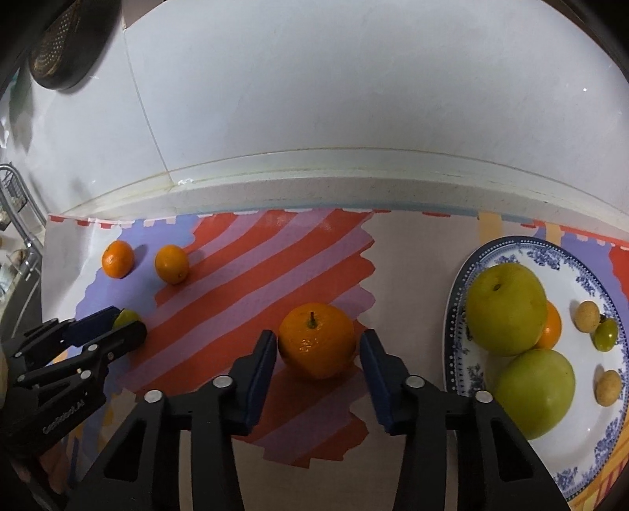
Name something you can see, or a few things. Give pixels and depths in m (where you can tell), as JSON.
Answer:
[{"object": "blue-and-white plate", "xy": [590, 456]}, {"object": "stem", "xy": [312, 322], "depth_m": 0.108}]

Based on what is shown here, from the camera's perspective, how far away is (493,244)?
15.5cm

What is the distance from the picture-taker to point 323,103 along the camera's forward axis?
151mm

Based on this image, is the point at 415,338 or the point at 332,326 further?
the point at 415,338

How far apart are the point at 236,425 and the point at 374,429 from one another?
0.245ft

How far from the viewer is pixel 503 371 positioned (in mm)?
88

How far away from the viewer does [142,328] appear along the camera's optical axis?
0.452 ft

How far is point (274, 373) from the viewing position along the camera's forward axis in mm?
129

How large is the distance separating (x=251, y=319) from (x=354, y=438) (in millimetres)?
98

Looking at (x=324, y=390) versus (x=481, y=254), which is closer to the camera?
(x=324, y=390)

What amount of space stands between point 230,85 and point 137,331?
19.8 cm

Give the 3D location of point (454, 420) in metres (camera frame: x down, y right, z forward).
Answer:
(0.051, 0.046, 0.061)

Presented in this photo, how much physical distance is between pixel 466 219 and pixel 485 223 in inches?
0.74

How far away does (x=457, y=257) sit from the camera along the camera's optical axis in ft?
0.533

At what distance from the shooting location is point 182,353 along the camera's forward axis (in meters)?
0.141

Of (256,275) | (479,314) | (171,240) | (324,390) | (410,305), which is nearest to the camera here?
(479,314)

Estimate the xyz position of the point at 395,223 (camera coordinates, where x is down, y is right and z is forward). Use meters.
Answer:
(-0.039, 0.063, 0.189)

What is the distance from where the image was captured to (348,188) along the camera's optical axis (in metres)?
0.189
